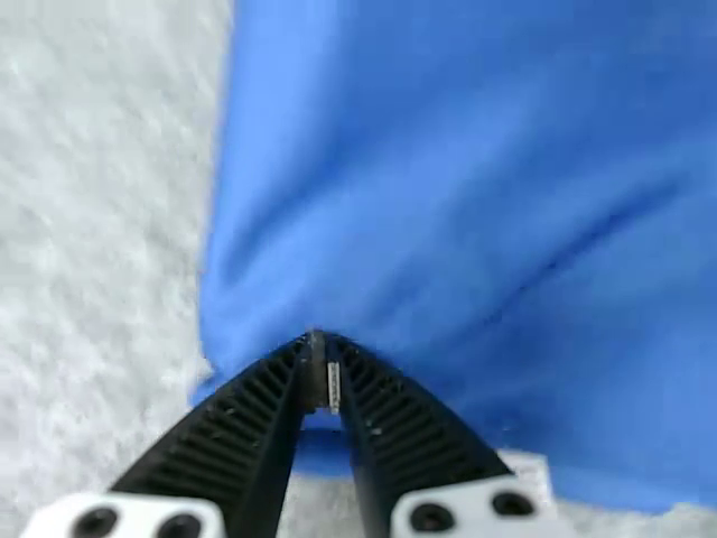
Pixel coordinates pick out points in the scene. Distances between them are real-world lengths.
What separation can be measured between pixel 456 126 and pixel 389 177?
0.85 inches

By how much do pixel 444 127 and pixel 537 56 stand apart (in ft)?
0.093

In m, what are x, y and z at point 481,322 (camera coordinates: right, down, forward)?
(0.037, 0.016, 0.140)

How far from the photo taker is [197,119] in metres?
0.141

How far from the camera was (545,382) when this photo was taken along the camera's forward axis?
142mm

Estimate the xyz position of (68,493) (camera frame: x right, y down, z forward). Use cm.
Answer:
(-8.7, 7.2, 16.1)

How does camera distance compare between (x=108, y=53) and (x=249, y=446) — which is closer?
(x=249, y=446)

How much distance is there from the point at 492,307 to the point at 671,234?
0.050m

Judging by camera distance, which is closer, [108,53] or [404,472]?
[404,472]

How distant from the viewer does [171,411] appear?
0.516ft

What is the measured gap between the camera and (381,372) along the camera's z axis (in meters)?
0.111

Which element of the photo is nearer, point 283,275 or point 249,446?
point 249,446

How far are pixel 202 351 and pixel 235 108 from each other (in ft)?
0.231

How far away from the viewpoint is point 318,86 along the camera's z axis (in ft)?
0.411

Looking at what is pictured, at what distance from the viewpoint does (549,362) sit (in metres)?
0.141

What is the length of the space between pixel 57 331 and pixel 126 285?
24 mm

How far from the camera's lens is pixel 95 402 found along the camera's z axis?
0.154 meters

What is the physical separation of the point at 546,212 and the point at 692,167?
0.126 feet

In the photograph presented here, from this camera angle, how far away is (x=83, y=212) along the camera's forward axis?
142mm

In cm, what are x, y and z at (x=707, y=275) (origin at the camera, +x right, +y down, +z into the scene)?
(9.6, 0.3, 13.5)

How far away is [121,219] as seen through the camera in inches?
5.65
